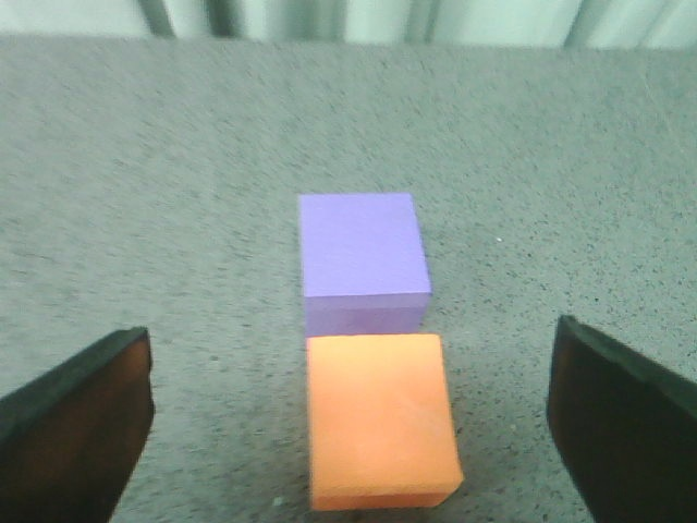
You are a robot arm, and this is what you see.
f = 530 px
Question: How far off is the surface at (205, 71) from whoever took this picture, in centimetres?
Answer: 42.1 cm

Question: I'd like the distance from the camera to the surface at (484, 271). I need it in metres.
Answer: 0.331 m

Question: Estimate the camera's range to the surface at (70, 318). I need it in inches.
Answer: 11.7 in

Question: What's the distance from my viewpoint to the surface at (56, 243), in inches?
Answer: 12.7 in

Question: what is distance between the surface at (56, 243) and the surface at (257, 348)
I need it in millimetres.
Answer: 141 mm

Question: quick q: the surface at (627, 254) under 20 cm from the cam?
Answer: no

